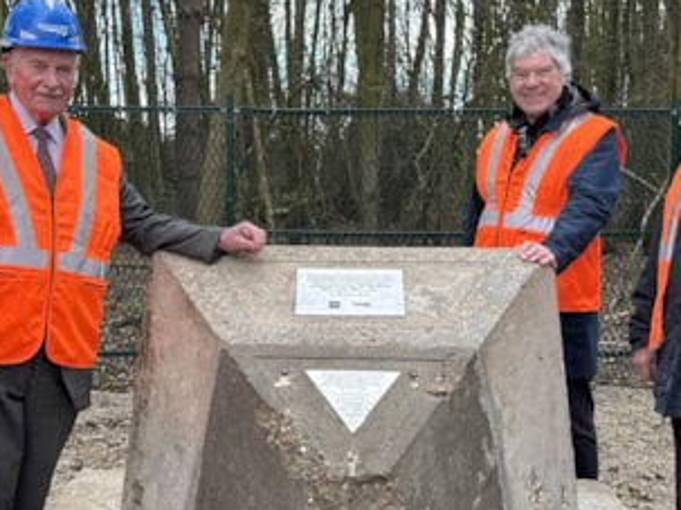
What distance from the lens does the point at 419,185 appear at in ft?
30.6

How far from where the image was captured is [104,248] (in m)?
3.45

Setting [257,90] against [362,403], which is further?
[257,90]

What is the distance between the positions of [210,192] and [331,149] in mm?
2149

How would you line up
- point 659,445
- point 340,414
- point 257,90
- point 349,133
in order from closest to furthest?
point 340,414 → point 659,445 → point 349,133 → point 257,90

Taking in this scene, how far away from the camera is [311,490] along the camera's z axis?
2.86 metres

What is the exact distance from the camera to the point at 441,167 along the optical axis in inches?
366

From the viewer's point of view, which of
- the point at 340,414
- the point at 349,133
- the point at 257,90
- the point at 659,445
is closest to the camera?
the point at 340,414

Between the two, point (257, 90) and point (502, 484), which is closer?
point (502, 484)

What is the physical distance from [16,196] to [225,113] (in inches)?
174

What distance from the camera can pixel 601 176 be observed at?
4.01 metres

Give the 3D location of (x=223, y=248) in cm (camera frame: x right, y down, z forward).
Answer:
(-43, -2, 356)

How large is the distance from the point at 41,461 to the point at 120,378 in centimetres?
469

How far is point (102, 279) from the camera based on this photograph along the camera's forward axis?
135 inches

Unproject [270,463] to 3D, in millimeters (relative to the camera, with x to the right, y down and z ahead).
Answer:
(-216, 646, 2977)

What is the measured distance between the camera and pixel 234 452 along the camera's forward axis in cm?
312

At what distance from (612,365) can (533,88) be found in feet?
17.0

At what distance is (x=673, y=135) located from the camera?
810cm

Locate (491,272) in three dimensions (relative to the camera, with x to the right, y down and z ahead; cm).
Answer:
(54, 7, 356)

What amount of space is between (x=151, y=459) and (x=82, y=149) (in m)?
1.15

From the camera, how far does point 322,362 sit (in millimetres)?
3156

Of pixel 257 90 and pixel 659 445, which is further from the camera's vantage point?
pixel 257 90

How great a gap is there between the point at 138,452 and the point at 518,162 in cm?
199
